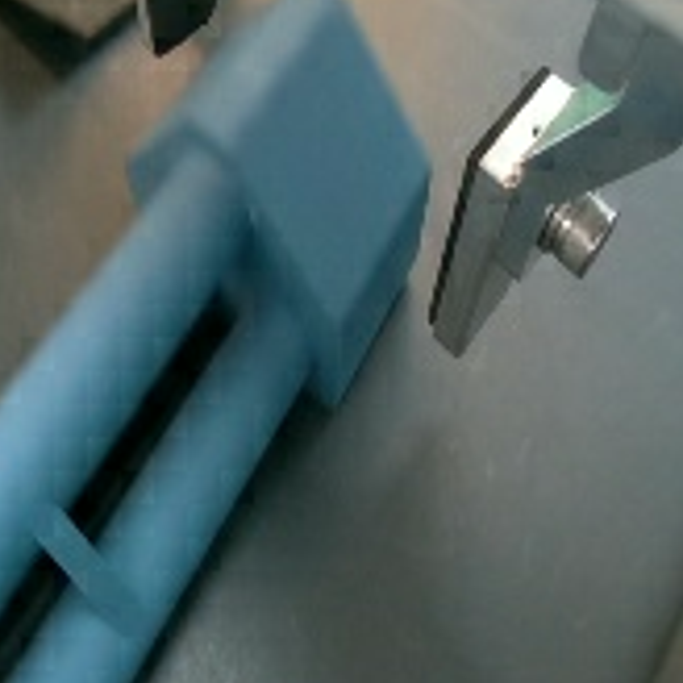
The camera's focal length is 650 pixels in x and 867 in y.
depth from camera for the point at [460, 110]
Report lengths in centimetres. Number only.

21.1

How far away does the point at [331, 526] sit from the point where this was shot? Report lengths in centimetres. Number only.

15.4

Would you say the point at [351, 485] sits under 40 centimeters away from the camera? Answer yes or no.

yes

